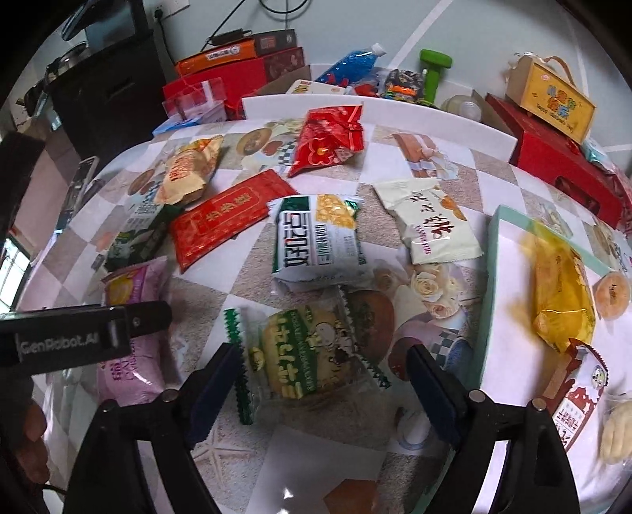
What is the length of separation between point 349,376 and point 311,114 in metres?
0.21

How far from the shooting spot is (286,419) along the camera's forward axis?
0.380 feet

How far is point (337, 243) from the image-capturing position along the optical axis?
0.14 m

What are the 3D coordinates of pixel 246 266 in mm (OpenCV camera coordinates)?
(-53, -9, 169)

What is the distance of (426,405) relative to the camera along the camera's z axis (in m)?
0.08

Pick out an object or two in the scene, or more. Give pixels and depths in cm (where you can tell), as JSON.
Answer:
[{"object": "shallow tray", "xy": [493, 285], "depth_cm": 11.8}, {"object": "orange pack", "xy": [560, 293]}, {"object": "red-white pack", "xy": [580, 391]}, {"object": "blue bag", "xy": [350, 63]}, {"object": "white-green pack", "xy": [319, 242], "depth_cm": 14.3}, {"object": "cream pack", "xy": [432, 221], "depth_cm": 15.6}]

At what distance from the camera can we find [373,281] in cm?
15.7

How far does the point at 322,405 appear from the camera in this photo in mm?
119

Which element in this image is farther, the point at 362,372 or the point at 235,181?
the point at 235,181

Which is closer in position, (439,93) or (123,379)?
(123,379)

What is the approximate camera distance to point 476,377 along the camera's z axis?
0.10 metres

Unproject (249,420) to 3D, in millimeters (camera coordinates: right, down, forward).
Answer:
(-39, 77, 113)

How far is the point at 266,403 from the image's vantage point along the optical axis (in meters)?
0.12

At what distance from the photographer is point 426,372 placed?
0.09m

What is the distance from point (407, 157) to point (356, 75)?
1.175ft

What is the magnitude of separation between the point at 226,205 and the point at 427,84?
0.51 metres

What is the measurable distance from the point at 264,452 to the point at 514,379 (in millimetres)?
159

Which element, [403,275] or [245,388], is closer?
[245,388]
